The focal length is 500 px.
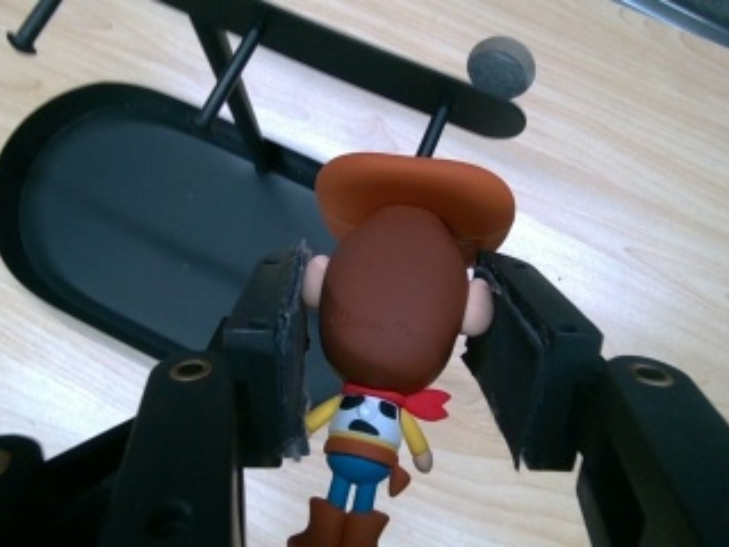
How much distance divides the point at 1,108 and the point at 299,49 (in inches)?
12.06

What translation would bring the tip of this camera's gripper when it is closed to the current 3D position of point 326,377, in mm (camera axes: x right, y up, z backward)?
(-30, -61, -210)

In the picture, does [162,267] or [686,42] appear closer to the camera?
[162,267]

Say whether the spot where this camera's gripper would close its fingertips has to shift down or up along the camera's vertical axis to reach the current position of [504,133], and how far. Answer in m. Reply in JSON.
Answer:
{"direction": "up", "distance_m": 0.052}

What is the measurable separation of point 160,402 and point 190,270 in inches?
11.15

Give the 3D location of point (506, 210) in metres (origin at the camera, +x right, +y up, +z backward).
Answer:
(0.027, 0.012, -0.096)

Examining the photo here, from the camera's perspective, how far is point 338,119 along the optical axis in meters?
0.35

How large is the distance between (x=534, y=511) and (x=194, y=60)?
1.267ft

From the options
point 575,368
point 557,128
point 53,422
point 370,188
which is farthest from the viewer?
point 557,128

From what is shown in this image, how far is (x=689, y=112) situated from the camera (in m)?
0.36

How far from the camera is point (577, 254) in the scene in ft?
1.12

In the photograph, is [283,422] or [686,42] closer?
[283,422]

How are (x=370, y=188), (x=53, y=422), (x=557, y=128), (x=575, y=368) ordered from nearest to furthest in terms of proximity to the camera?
(x=575, y=368)
(x=370, y=188)
(x=53, y=422)
(x=557, y=128)

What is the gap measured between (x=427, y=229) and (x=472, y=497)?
0.28 meters

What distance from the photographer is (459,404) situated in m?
0.33

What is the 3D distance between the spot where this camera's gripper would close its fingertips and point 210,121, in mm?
87

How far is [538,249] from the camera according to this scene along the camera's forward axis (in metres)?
0.34

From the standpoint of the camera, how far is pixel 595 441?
0.239 ft

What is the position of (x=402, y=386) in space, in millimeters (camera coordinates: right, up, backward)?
(6, -19, -84)

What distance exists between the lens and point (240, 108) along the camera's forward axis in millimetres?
251

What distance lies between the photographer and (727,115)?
36.0 centimetres

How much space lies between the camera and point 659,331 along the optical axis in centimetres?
33.7

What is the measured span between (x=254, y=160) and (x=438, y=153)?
12.8 centimetres

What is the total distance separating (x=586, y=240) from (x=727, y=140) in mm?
129

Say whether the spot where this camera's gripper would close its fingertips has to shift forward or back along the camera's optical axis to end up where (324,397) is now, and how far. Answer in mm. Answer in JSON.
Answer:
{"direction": "forward", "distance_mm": 209}

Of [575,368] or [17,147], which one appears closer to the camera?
[575,368]

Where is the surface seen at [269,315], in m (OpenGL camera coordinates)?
(-0.015, -0.007, -0.077)
